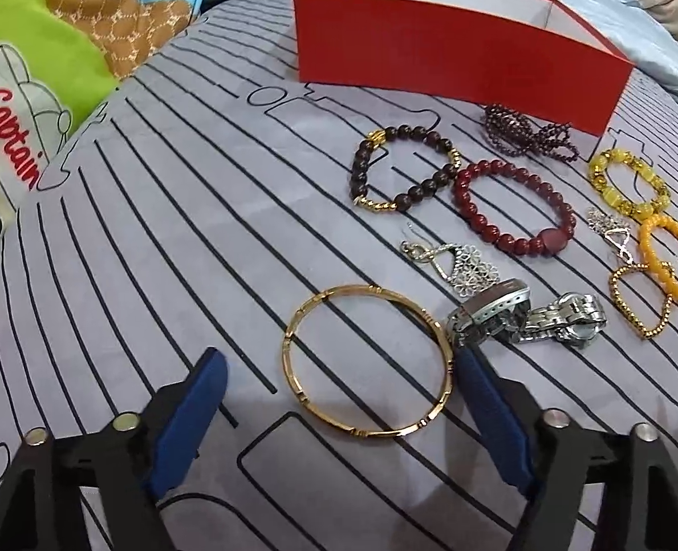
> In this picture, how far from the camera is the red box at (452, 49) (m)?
approximately 0.175 meters
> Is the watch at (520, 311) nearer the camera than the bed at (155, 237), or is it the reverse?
the watch
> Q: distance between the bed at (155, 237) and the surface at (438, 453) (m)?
approximately 0.148 meters
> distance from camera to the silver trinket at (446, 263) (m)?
approximately 0.143 meters
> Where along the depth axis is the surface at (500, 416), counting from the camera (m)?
approximately 0.079 meters
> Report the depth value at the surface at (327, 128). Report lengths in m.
approximately 0.184 meters
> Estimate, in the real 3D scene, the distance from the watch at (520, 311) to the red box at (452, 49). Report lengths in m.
approximately 0.162 meters
